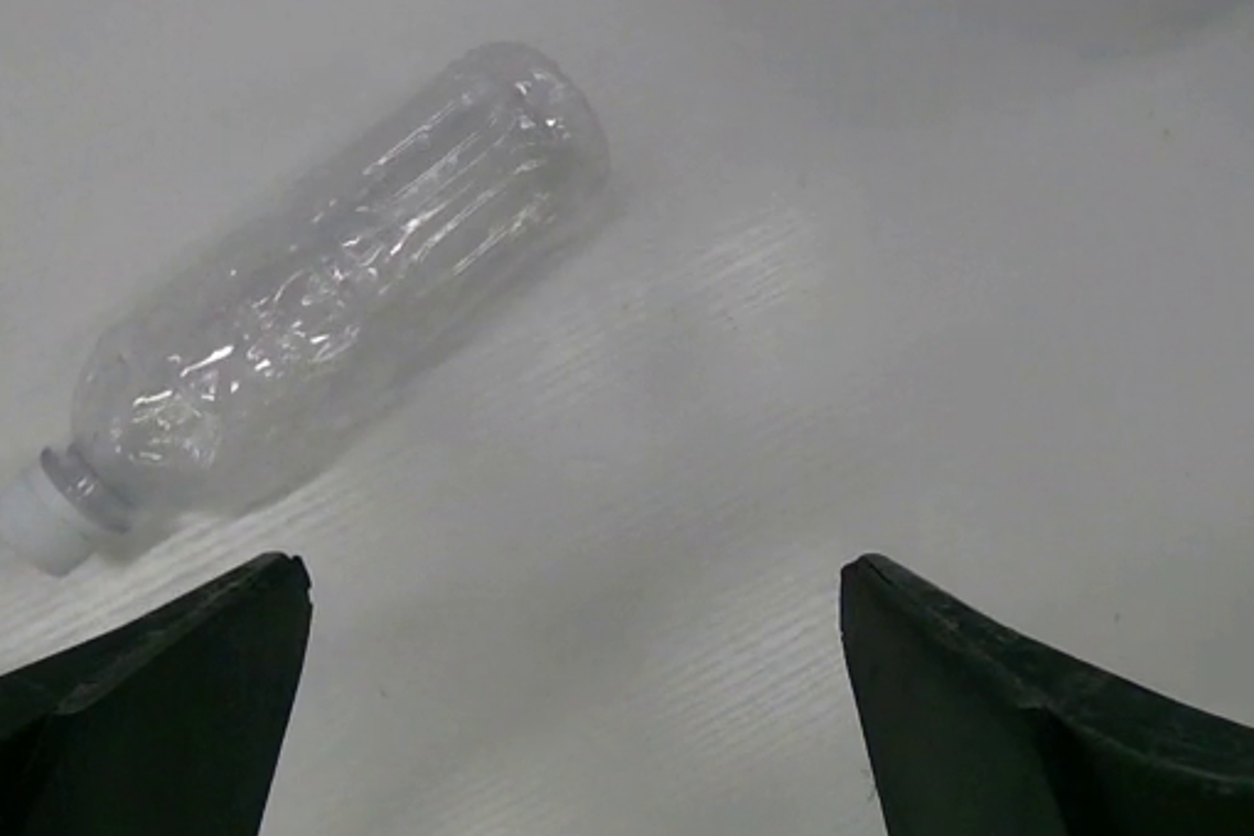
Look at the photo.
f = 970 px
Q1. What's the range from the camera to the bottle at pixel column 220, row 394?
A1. 26.7 centimetres.

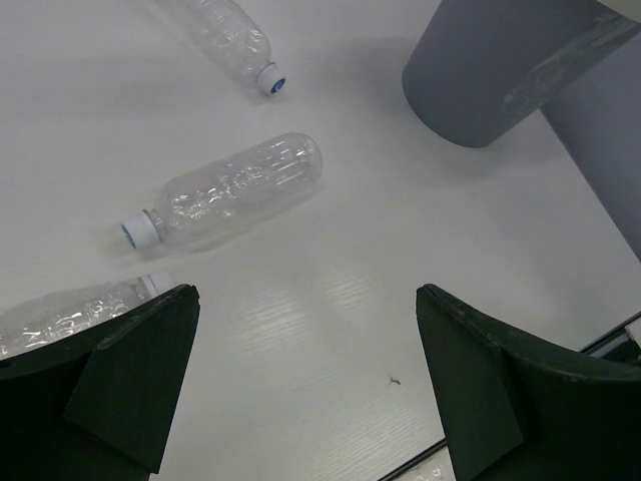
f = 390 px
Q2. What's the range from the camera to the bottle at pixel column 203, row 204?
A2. 35.2 centimetres.

